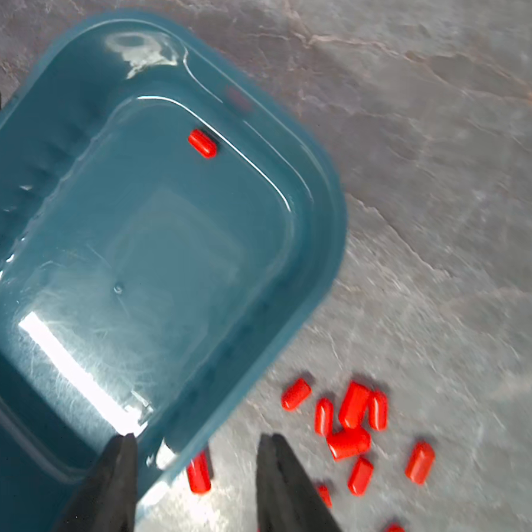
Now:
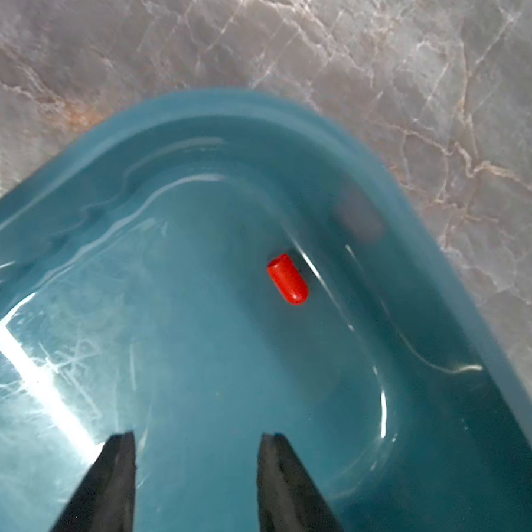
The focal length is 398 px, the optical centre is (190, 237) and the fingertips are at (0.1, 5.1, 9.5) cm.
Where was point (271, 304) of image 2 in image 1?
[196, 163]
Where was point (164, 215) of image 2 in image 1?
[119, 127]
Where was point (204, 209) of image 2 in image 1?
[143, 117]
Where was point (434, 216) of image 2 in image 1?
[291, 80]
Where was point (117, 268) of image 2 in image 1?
[99, 168]
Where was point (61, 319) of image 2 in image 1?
[73, 209]
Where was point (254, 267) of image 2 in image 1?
[181, 142]
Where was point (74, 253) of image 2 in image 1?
[71, 163]
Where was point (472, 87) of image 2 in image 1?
out of view
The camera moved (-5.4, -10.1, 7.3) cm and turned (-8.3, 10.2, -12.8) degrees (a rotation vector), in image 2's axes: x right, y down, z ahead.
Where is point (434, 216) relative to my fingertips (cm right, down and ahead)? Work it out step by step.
In image 1: (291, 80)
Lens distortion: small
With the camera's turn undone = (291, 80) rotated by (8.3, -10.2, 12.8) degrees = (262, 37)
Disparity in y = 37 - 216 = -179 px
Pixels from centre = 37 - 237 = -200 px
Depth = (focal length · move down - pixels from centre · move ahead) / disparity = (398 · (-10.1) - (-200) · 7.3) / (-179) = (-4019.8 - (-1460)) / (-179) = -2559.8 / (-179) = 14.3 cm
Right of the camera = (x - centre x) · depth / focal length = (434 - 190) · 14.3 / 398 = 8.8 cm
Down from the camera = (y - centre y) · depth / focal length = (216 - 237) · 14.3 / 398 = -0.8 cm
From the fingertips = (right, down, depth) - fingertips = (8.8, -0.8, 14.3) - (0.1, 5.1, 9.5) = (8.7, -5.9, 4.8) cm
Between the fingers? no
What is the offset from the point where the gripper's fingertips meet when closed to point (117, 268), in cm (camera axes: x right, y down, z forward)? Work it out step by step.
In image 1: (99, 168)
Lens distortion: small
With the camera's turn undone = (99, 168) rotated by (8.3, -10.2, 12.8) degrees = (42, 72)
Disparity in y = 72 - 268 = -196 px
Pixels from centre = 72 - 237 = -165 px
Depth = (focal length · move down - pixels from centre · move ahead) / disparity = (398 · (-10.1) - (-165) · 7.3) / (-196) = (-4019.8 - (-1204.5)) / (-196) = -2815.3 / (-196) = 14.4 cm
Right of the camera = (x - centre x) · depth / focal length = (117 - 190) · 14.4 / 398 = -2.6 cm
Down from the camera = (y - centre y) · depth / focal length = (268 - 237) · 14.4 / 398 = 1.1 cm
From the fingertips = (right, down, depth) - fingertips = (-2.6, 1.1, 14.4) - (0.1, 5.1, 9.5) = (-2.7, -4.0, 4.9) cm
Between the fingers? no
